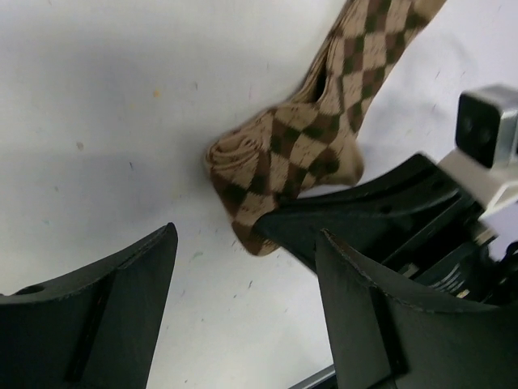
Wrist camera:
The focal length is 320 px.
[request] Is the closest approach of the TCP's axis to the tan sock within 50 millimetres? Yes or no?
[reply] yes
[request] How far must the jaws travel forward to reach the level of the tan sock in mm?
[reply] 84
